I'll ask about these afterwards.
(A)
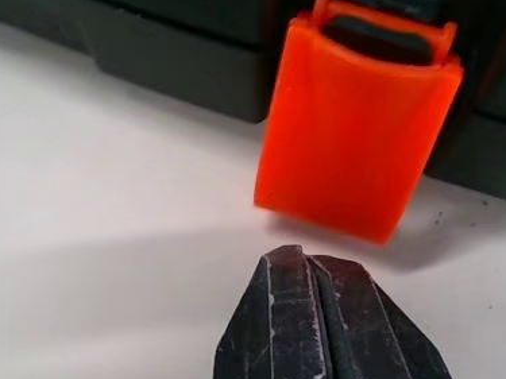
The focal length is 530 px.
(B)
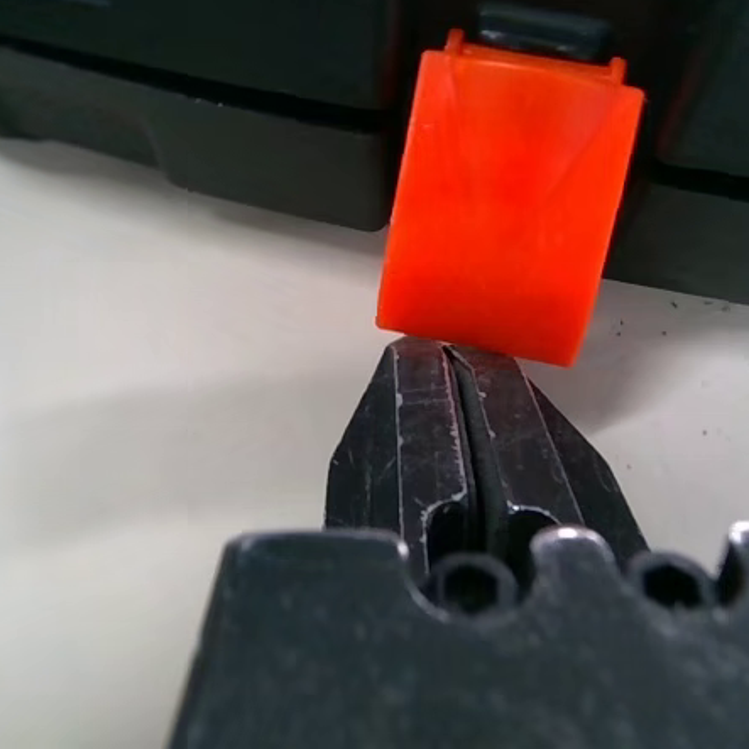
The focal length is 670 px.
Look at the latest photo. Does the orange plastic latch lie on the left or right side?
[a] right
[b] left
[a]
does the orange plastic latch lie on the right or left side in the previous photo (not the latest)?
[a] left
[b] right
[b]
